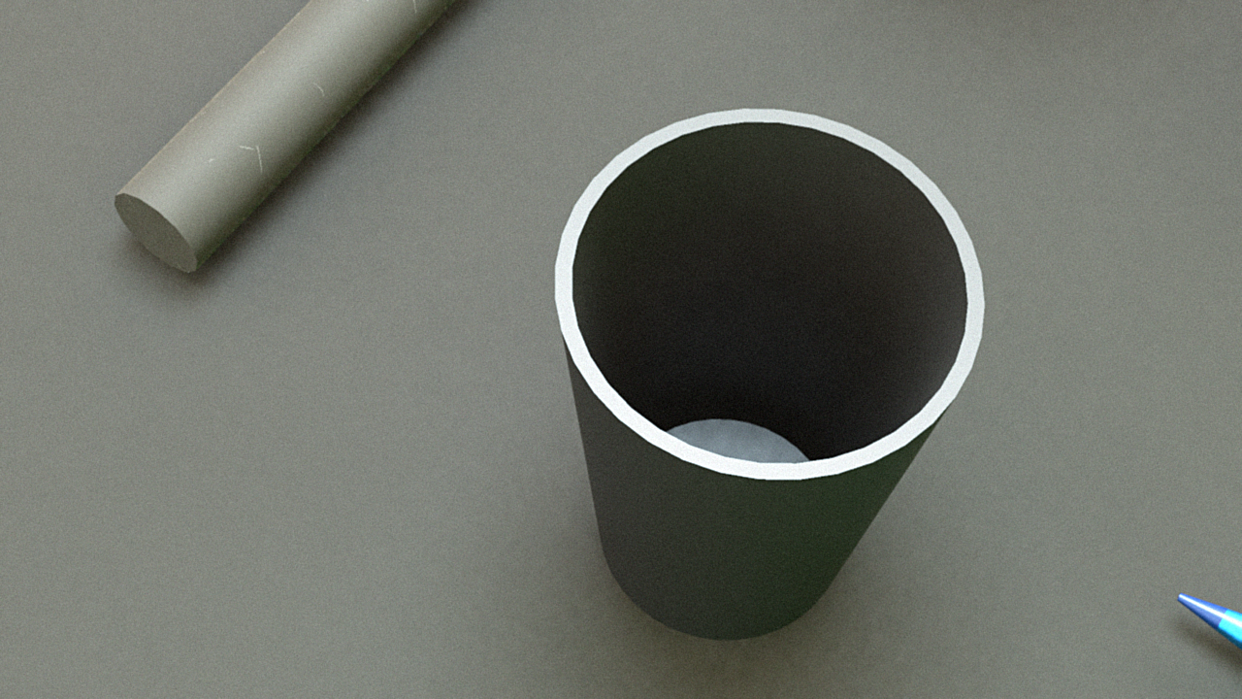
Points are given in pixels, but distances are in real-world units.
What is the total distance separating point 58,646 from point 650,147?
172mm

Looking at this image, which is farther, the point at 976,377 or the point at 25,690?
the point at 976,377

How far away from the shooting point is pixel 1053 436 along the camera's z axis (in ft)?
1.69

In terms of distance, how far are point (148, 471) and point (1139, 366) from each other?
9.07 inches

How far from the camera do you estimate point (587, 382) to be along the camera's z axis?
1.306ft

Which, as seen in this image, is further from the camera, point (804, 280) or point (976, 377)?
point (976, 377)

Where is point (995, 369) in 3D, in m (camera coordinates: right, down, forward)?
(0.088, 0.005, 0.523)

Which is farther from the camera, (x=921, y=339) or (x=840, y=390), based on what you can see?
(x=840, y=390)

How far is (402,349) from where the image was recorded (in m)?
0.52

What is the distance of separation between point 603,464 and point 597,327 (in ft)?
0.10

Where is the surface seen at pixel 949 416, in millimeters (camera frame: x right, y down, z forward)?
(76, 16, 517)

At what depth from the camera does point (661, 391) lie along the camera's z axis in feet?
1.61

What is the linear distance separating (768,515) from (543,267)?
14.0cm

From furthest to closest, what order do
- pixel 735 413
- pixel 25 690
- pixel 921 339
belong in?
pixel 735 413, pixel 25 690, pixel 921 339

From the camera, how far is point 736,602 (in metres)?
0.46

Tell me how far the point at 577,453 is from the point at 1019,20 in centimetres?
16.9

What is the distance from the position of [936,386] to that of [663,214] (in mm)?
65

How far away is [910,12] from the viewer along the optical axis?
1.881ft

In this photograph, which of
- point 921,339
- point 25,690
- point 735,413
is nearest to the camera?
point 921,339

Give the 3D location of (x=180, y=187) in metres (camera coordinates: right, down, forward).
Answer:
(-0.100, -0.037, 0.508)

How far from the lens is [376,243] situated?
532 millimetres

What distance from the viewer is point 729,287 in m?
0.47

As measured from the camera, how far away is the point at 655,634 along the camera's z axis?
1.598 feet
